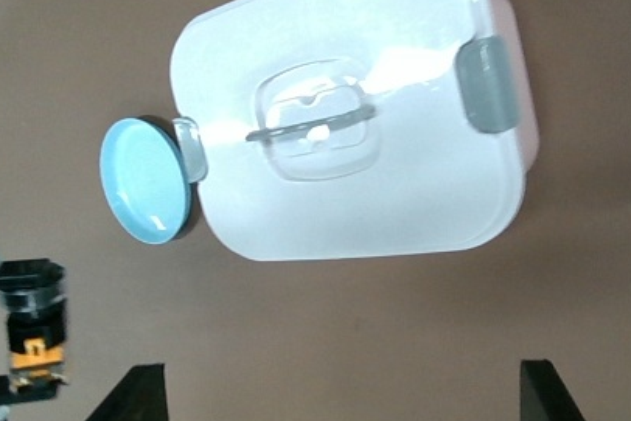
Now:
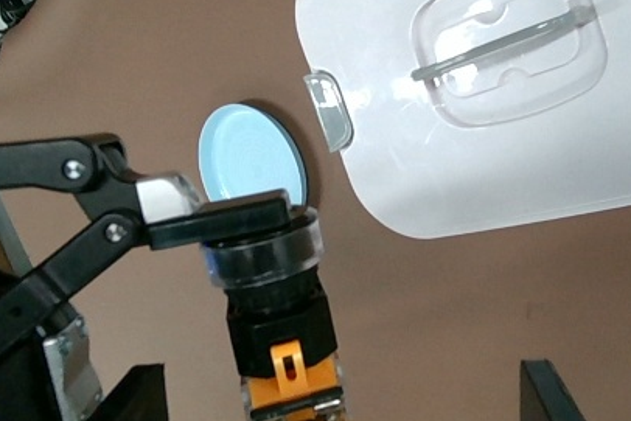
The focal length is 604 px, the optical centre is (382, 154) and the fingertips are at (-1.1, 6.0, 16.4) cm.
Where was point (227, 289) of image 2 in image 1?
[8, 311]
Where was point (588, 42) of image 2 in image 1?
[370, 132]
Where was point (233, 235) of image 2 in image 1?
[13, 287]
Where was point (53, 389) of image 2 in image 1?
out of view
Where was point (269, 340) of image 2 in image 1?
[25, 337]
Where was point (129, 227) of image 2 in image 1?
out of view
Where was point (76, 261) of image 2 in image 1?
out of view
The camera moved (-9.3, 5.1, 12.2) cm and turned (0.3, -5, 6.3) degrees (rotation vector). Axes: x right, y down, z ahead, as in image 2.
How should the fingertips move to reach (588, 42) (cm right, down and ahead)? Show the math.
Match in image 1: (370, 132)
Lens distortion: small
Corrected for the turn = (370, 132) rotated by (-0.3, 5, -6.3) degrees = (420, 134)
Parallax in x = 420 - 588 = -168 px
Pixels from centre = 420 - 382 = 38 px
Depth = (focal length * move right - pixels from centre * move ahead) / parallax = (604 * (-9.3) - 38 * 12.2) / (-168) = (-5617.2 - 463.6) / (-168) = -6080.8 / (-168) = 36.2 cm
Right of the camera = (x - centre x) * depth / focal length = (588 - 382) * 36.2 / 604 = 12.3 cm
Down from the camera = (y - centre y) * depth / focal length = (42 - 154) * 36.2 / 604 = -6.7 cm
Offset = (right, down, depth) - fingertips = (12.3, -6.7, 36.2) - (-1.1, 6.0, 16.4) = (13.4, -12.7, 19.8) cm
Between the fingers? no
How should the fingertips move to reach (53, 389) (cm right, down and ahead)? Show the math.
Match in image 1: out of view, so can't triangulate
Depth by eye ≈ 19.9 cm
Right of the camera ≈ -11.0 cm
Down from the camera ≈ 7.8 cm
Offset = (right, down, depth) - fingertips = (-11.0, 7.8, 19.9) - (-1.1, 6.0, 16.4) = (-9.9, 1.8, 3.5) cm
Between the fingers? no
